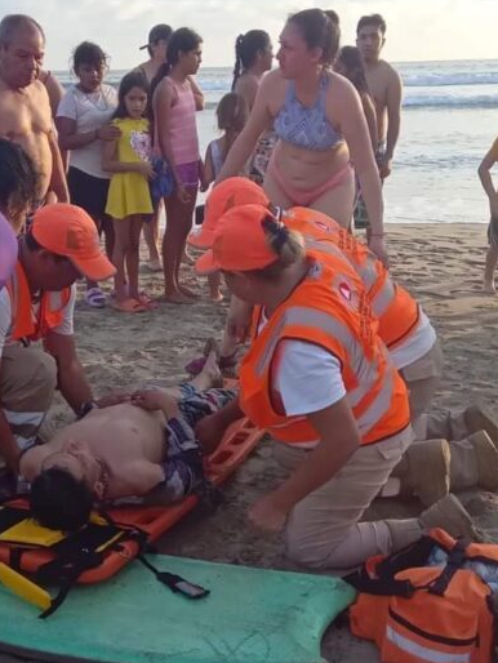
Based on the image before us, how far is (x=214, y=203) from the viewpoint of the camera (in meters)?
3.41

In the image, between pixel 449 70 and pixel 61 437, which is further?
pixel 449 70

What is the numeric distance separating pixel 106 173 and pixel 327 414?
14.7 ft

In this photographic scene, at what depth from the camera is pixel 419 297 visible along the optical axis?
24.2ft

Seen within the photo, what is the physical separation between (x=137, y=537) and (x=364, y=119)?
2.50m

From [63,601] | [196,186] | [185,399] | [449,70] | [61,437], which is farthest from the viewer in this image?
[449,70]

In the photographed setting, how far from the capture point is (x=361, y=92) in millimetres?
7012

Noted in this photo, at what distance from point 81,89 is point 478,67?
41.2 m

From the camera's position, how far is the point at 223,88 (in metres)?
36.0

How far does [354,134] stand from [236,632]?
273cm

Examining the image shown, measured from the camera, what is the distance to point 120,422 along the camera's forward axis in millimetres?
3750

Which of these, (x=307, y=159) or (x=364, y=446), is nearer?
(x=364, y=446)

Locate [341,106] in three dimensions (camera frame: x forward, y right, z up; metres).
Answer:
(4.84, 0.43, 1.07)

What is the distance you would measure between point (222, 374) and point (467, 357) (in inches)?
59.5

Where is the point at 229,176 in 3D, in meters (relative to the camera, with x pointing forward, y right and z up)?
(5.37, -0.11, 0.83)

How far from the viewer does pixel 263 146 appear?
6.69 m

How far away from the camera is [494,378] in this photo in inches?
215

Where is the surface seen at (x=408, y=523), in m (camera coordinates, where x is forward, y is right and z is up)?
(3.55, 0.57, -0.69)

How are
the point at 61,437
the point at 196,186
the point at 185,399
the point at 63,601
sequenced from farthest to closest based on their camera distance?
the point at 196,186 → the point at 185,399 → the point at 61,437 → the point at 63,601

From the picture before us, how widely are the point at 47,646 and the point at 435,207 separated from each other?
10677 millimetres

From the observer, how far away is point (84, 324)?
6469mm

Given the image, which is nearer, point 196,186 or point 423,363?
point 423,363

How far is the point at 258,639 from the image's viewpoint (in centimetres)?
287
